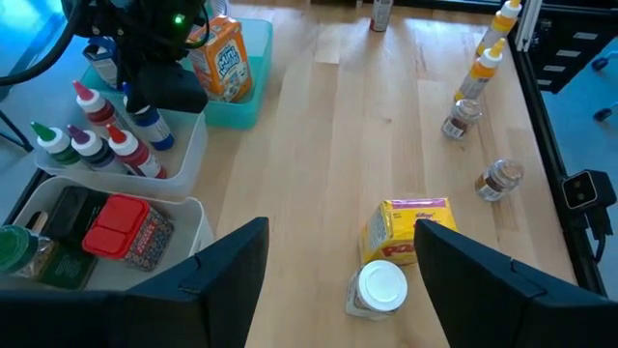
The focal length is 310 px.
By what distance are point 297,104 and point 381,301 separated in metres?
0.345

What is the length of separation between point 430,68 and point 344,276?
0.411 metres

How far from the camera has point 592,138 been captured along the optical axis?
152.4cm

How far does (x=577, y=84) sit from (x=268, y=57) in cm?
195.9

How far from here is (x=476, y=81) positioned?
1.578 feet

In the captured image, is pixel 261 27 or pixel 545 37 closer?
pixel 261 27

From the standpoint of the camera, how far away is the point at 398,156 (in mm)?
477

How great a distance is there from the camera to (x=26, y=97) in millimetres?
1583

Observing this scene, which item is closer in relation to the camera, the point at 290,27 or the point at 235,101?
the point at 235,101

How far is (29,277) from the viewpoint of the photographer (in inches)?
11.80

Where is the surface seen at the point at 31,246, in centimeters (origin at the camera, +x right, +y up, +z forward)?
(-26.6, -6.6, 29.3)

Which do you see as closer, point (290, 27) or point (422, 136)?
point (422, 136)

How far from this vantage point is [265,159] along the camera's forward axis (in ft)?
1.537

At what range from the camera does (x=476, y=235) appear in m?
0.421

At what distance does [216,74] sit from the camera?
44.2 centimetres

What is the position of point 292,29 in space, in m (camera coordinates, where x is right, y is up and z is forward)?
(-0.039, 0.290, 0.611)

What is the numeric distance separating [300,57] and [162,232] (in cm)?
38.1
